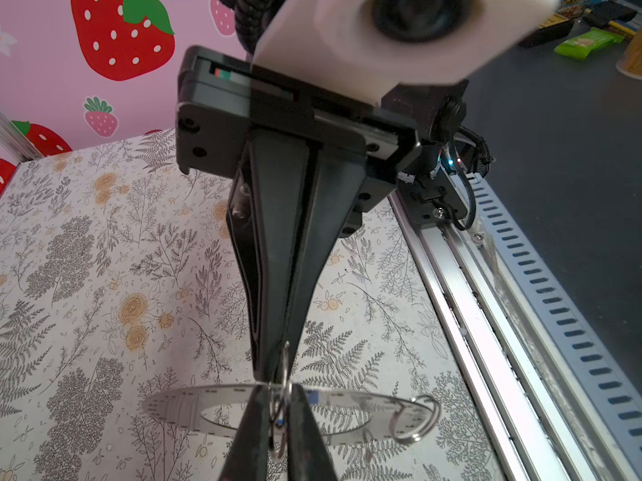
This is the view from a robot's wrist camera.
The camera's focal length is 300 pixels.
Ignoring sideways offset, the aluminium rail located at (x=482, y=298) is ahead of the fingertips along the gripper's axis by 8 inches.
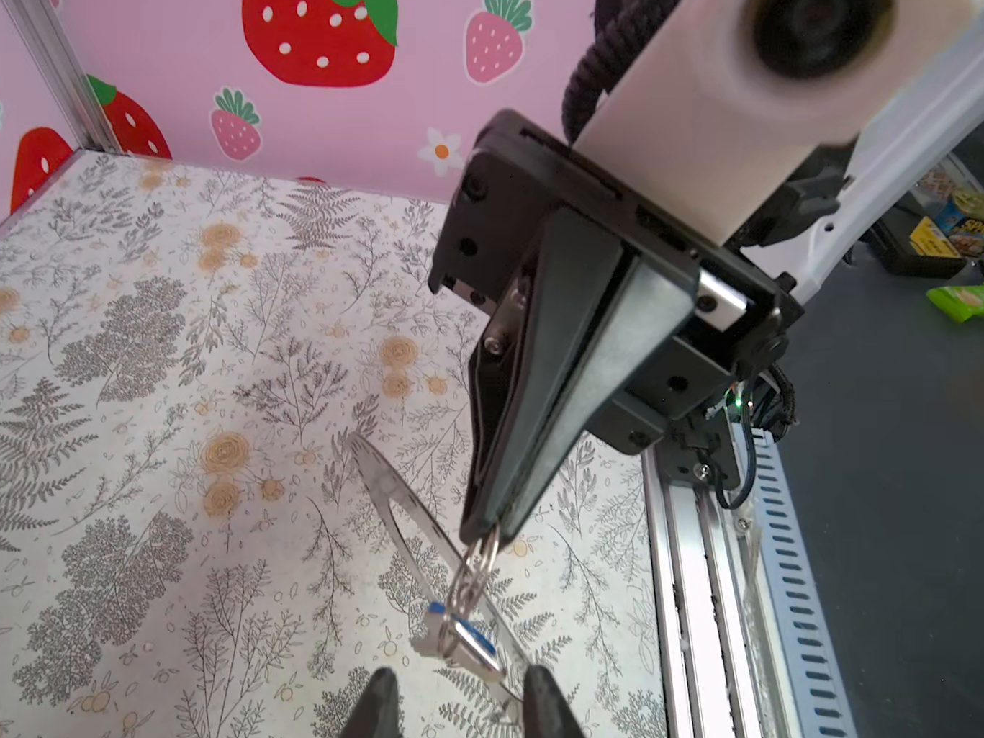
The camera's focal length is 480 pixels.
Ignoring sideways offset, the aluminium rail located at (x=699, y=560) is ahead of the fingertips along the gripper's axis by 10 inches.
